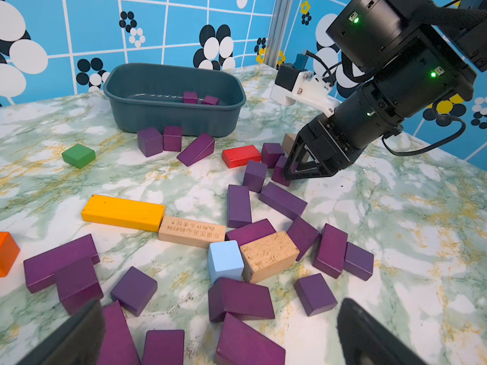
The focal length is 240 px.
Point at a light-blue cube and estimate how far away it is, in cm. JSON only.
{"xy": [224, 259], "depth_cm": 23.9}
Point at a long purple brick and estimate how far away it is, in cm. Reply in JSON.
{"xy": [44, 263], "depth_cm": 22.7}
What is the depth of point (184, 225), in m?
0.282
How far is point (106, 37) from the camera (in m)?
0.496
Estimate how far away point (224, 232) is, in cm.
28.2
